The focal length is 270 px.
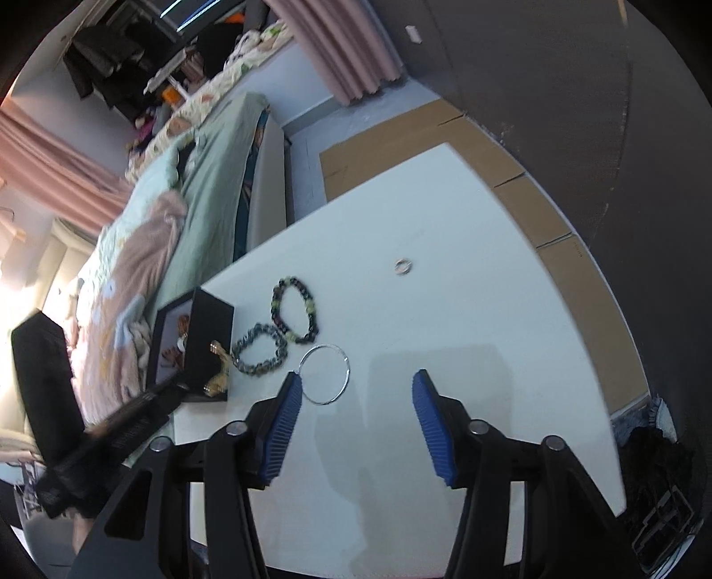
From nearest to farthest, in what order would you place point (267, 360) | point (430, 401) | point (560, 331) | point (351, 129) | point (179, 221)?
1. point (430, 401)
2. point (560, 331)
3. point (267, 360)
4. point (179, 221)
5. point (351, 129)

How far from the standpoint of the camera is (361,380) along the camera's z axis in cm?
20.5

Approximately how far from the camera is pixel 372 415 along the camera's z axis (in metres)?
0.19

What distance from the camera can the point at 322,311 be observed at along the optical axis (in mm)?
248

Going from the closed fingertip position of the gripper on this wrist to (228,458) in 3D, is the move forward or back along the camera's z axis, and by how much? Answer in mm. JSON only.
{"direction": "back", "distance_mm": 66}

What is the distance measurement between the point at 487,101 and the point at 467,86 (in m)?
0.14

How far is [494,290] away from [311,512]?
226 millimetres

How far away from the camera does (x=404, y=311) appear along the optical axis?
0.686ft

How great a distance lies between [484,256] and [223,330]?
0.28 meters

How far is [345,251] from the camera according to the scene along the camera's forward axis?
0.857 ft

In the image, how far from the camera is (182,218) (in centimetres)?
56.1

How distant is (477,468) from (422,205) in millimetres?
225

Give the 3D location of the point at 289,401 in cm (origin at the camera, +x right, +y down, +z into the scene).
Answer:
(-2.6, 3.7, 10.0)

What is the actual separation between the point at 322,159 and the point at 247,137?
0.42 m

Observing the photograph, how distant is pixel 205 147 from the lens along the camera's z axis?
31.59 inches

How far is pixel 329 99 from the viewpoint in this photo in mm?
1326

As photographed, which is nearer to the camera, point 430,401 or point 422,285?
point 430,401

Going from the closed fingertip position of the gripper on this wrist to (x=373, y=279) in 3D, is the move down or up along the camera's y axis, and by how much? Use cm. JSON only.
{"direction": "up", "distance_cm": 5.8}

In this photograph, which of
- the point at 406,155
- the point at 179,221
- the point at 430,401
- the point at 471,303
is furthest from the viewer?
the point at 406,155

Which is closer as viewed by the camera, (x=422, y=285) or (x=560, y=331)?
(x=560, y=331)

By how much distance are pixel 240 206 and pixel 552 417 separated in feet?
2.70

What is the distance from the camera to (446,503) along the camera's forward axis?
0.455ft

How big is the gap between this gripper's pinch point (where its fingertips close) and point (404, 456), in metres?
0.08

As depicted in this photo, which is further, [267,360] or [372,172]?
[372,172]

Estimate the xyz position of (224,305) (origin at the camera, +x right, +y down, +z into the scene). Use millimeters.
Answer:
(-156, 0, 299)

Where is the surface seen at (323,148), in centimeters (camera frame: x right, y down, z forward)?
(-16.8, -80.8, 124.3)

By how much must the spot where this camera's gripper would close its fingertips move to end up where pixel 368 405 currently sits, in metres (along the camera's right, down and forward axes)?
(0.008, 0.038, 0.065)
